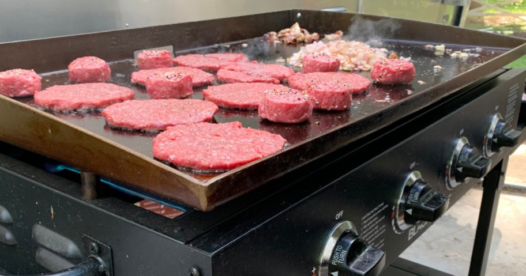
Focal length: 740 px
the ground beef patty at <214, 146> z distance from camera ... 69.0cm
